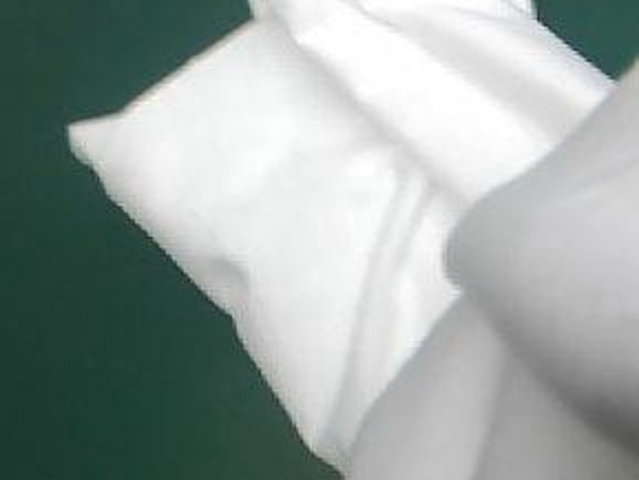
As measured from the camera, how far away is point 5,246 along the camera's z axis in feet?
1.411

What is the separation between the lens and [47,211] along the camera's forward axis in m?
0.423

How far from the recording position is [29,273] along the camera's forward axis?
41.8 cm

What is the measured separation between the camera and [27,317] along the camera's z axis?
0.411m

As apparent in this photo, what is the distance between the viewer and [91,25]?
443mm
